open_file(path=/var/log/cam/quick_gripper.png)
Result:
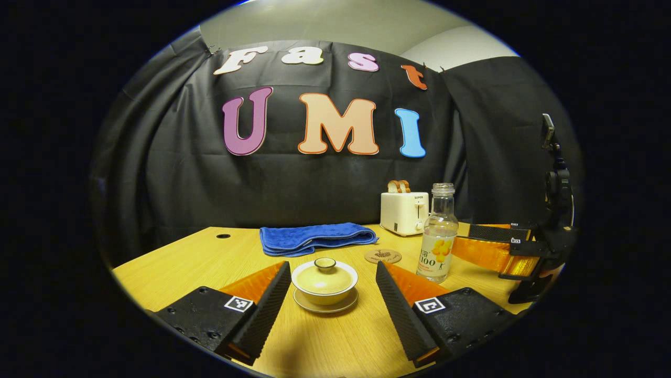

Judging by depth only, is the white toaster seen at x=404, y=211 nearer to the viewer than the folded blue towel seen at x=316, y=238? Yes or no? No.
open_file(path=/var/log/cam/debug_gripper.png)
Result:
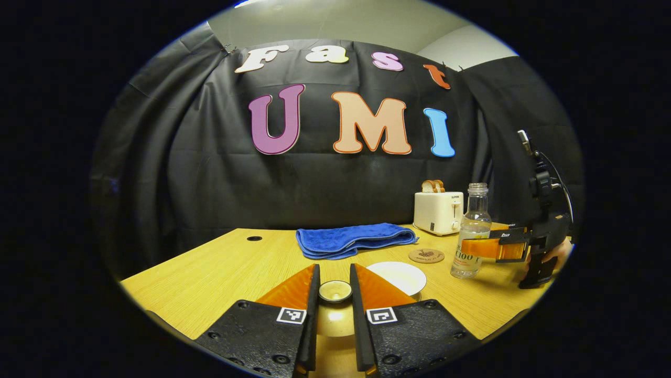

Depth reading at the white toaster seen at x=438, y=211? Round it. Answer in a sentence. It's roughly 48cm from the lens.
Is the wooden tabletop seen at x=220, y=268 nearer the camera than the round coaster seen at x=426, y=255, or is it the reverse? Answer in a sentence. That's the wooden tabletop.
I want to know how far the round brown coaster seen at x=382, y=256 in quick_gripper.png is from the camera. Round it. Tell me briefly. 36cm from the camera.
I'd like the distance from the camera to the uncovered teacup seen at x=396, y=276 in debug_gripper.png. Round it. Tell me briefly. Maybe 18cm.
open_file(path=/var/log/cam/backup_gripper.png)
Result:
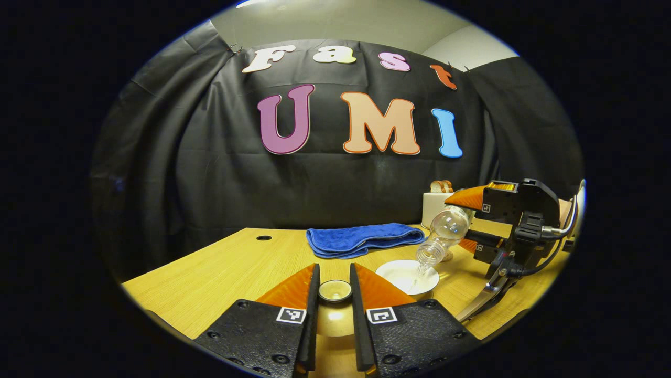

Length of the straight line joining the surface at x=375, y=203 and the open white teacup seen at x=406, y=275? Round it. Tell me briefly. Around 51cm, point to point.
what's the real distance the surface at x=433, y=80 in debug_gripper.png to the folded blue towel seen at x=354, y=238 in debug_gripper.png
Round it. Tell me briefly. About 111cm, straight-line.
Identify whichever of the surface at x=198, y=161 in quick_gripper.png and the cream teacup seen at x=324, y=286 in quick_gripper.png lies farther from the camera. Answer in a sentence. The surface at x=198, y=161 in quick_gripper.png is the more distant one.
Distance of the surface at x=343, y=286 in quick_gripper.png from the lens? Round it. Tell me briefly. Depth: 16cm.
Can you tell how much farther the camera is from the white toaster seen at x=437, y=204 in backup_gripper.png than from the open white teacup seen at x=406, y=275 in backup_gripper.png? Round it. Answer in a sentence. The white toaster seen at x=437, y=204 in backup_gripper.png is farther by 35cm.
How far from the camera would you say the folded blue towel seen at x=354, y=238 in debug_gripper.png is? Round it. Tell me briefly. About 41cm from the camera.
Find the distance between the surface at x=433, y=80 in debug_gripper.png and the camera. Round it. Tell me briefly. 68cm or so.
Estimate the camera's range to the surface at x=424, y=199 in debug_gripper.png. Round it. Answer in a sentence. It's roughly 58cm from the lens.
